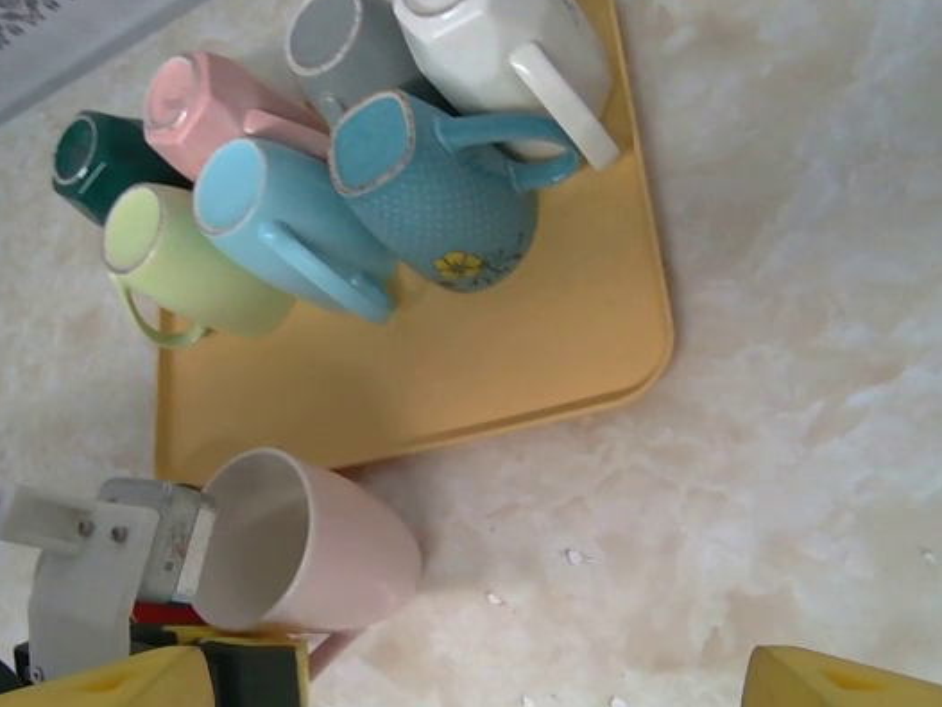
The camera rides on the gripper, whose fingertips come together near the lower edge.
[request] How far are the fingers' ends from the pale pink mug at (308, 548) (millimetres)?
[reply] Looks like 218 mm.
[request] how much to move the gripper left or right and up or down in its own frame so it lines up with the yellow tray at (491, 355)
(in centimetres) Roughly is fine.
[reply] It's 1 cm right and 7 cm down.
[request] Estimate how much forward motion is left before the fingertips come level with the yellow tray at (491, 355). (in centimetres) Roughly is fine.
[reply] Roughly 31 cm ahead of the tips.
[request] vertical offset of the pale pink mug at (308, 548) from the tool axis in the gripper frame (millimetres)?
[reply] Move 108 mm down.
